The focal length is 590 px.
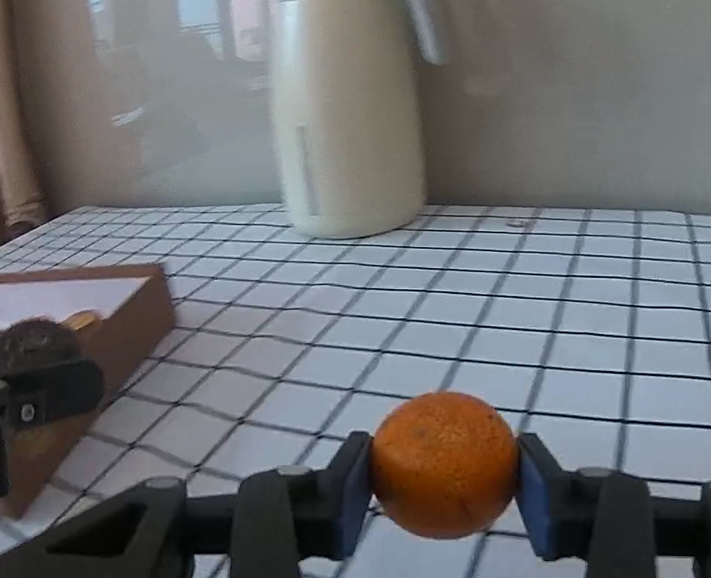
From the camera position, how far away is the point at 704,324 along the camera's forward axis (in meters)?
0.318

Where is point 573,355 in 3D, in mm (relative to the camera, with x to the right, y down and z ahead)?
(120, 37, 315)

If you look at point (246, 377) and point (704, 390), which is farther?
point (246, 377)

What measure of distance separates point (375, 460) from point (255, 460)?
164 mm

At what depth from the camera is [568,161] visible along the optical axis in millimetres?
533

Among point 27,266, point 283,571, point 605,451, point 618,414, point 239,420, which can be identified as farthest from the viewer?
point 27,266

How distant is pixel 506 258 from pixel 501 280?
40mm

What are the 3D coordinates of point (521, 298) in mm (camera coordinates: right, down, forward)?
(108, 6, 384)

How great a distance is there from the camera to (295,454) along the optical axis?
0.906 feet

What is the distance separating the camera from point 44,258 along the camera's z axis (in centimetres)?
63.3

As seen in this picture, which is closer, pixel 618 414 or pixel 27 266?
pixel 618 414

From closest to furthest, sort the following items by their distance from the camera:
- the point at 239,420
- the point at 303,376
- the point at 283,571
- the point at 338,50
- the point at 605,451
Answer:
the point at 283,571, the point at 605,451, the point at 239,420, the point at 303,376, the point at 338,50

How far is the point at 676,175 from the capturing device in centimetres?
49.1

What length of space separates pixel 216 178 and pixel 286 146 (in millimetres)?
230

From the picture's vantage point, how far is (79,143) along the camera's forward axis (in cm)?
81.2

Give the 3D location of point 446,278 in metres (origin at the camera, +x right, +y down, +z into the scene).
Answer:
(0.065, -0.008, 0.429)

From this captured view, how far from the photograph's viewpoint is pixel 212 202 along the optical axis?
741mm

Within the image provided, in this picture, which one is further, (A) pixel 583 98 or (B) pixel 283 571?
(A) pixel 583 98

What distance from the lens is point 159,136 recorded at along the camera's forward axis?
739 millimetres

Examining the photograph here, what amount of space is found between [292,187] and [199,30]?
0.913ft

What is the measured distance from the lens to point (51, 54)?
0.775 metres

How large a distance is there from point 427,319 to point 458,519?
0.263 meters

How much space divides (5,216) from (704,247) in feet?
3.031
